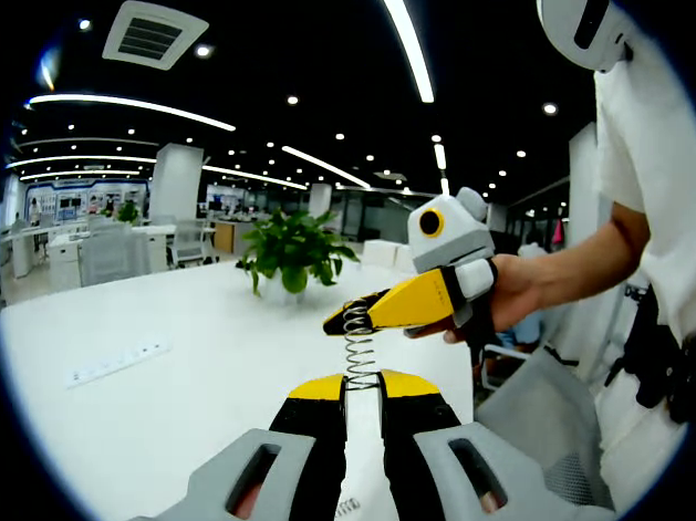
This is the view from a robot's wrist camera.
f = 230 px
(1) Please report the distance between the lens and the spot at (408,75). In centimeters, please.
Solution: 213.9 centimetres
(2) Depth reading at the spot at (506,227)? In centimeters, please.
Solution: 525.7 centimetres
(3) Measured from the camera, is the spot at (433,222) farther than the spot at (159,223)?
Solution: no
